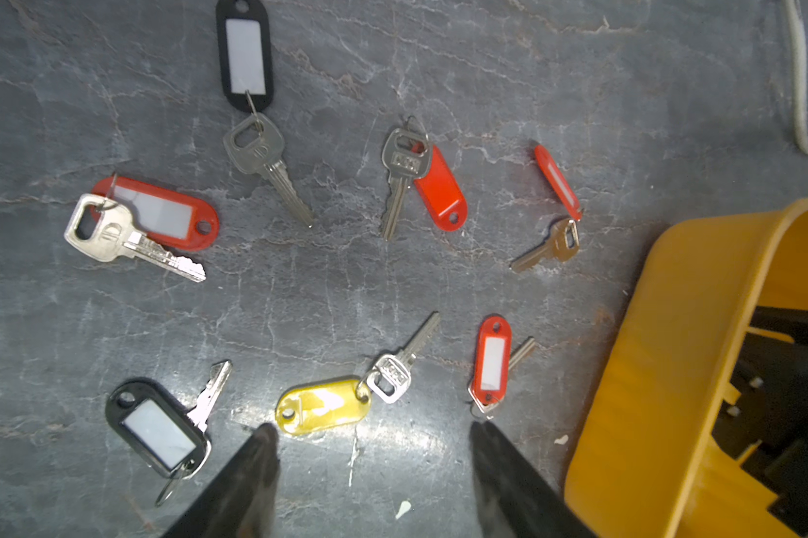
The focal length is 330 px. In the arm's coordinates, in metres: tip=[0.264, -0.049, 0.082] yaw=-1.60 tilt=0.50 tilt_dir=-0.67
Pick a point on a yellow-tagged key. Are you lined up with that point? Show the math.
Yellow-tagged key: pixel (322, 406)
Spot straight below the gripper: (328, 345)
Error right in the picture ≈ -0.003 m
Error up in the picture ≈ -0.029 m
Picture right, in the arm's axes = (cos(yaw), sin(yaw)) = (cos(-1.60), sin(-1.60)) = (-0.029, -1.000)
Picture up, in the arm's axes = (-sin(yaw), cos(yaw)) = (1.000, -0.029)
Move = error right × picture right + error up × picture up = -0.003 × (-0.029, -1.000) + (-0.029) × (1.000, -0.029) = (-0.029, 0.004) m
New position = tip + move = (0.264, -0.049) + (-0.029, 0.004) = (0.235, -0.045) m
Length of the move = √((-0.029)² + 0.004²) = 0.029 m
Lined up (within 0.02 m)? 0.029 ≥ 0.02, so no
